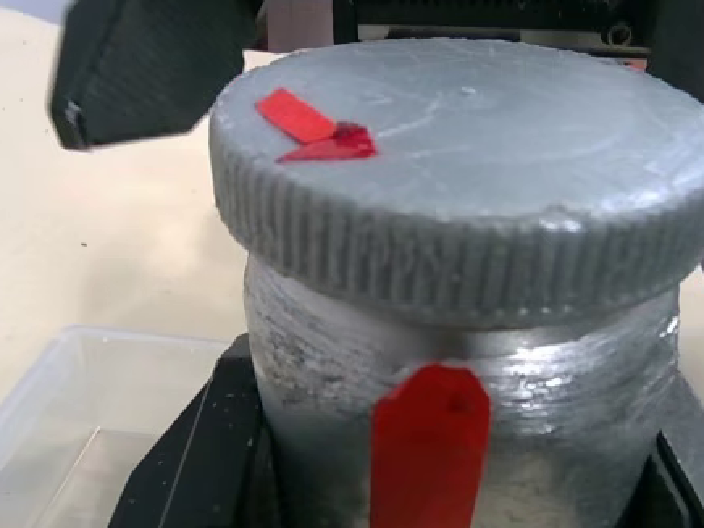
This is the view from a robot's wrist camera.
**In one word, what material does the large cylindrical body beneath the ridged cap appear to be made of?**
Metal

**Which of the jar at <459, 517> and the surface at <104, 83> is at the front, depth-wise?**
the jar at <459, 517>

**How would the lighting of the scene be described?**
Bright, with some glare

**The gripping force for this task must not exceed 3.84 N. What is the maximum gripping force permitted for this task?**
The maximum permitted gripping force is 3.84 N.

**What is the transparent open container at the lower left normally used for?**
It is normally used for holding or storing items.

